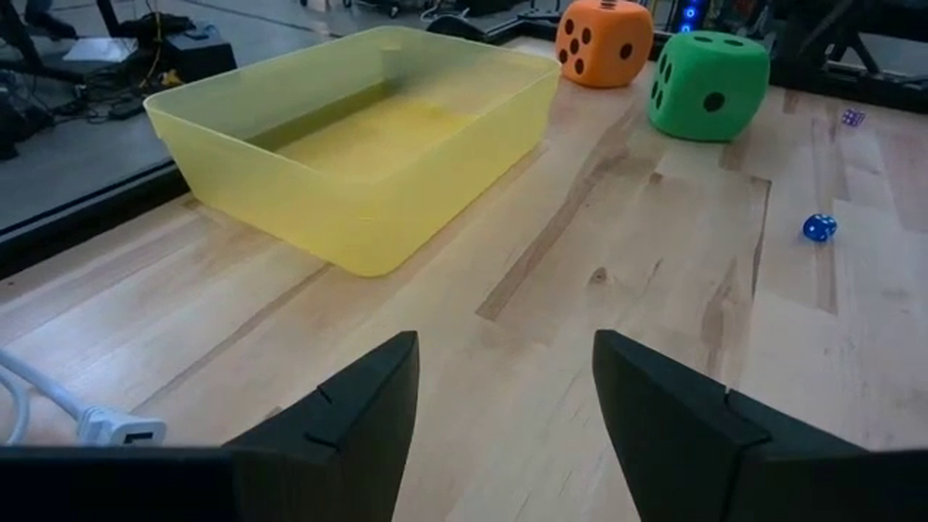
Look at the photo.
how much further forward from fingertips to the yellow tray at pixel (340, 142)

The yellow tray at pixel (340, 142) is 31.1 cm ahead.

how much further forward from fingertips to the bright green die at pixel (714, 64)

The bright green die at pixel (714, 64) is 32.7 cm ahead.

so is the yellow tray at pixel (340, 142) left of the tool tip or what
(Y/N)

Y

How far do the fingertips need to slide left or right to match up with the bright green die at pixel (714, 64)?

Close to 19.4 cm right.

